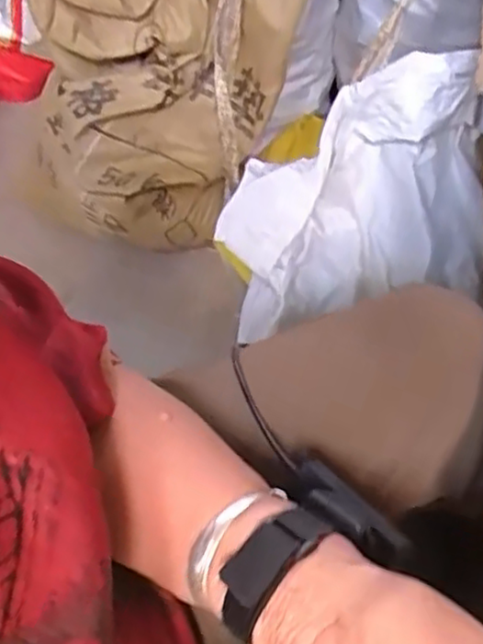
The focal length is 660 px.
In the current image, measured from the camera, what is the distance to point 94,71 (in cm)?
95.8

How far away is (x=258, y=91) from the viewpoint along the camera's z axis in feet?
3.011

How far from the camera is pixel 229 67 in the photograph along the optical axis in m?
0.914

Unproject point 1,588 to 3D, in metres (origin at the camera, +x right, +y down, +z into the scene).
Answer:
(-0.080, 0.090, 0.220)

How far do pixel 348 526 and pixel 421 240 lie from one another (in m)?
0.427

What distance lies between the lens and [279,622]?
0.260 m

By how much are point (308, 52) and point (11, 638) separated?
3.078ft

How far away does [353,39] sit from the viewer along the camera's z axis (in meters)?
0.977

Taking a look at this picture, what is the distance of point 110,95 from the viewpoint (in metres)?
0.950

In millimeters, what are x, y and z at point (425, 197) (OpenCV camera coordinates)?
(187, -119, 681)

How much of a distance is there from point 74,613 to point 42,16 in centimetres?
85.1

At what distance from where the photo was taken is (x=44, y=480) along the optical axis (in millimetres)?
243

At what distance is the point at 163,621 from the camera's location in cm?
34.4

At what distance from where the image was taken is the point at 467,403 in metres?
0.374

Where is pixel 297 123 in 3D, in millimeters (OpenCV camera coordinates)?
(88, -274, 1032)
